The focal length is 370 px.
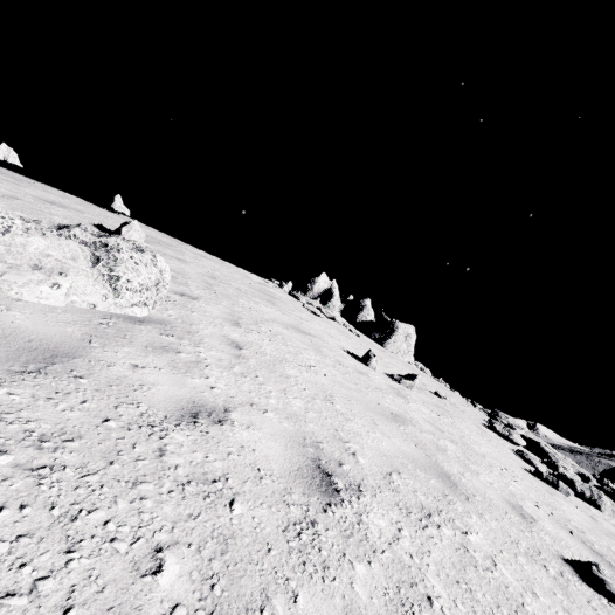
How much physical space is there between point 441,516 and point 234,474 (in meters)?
1.95

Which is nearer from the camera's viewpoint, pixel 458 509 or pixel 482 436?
pixel 458 509

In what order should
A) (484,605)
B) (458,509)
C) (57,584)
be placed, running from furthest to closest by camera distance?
(458,509)
(484,605)
(57,584)

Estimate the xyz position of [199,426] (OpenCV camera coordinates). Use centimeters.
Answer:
(-78, 87, 275)

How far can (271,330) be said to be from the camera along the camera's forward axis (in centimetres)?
776

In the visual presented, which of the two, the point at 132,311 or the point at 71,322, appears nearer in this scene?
the point at 71,322

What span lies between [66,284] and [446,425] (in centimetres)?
708

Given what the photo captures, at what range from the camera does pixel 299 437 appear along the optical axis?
337 cm

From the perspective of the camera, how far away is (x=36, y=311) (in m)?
3.42

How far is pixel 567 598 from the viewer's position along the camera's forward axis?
2.80 meters

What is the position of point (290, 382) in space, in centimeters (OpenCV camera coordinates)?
(-21, 100, 490)

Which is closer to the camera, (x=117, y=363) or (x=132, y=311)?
(x=117, y=363)

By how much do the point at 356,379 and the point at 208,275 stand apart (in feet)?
18.5

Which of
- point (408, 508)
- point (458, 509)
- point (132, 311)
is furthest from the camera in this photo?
point (132, 311)

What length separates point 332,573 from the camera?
1.87 m

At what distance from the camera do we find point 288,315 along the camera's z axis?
1144 centimetres

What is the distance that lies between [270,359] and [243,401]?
194cm

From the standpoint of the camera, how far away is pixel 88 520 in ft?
5.11

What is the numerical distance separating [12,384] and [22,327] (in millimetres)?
963

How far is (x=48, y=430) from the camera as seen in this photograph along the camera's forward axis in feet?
6.52

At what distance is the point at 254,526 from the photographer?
6.42ft

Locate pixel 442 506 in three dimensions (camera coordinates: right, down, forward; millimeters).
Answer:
(1248, 1846, 3346)

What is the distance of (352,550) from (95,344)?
104 inches
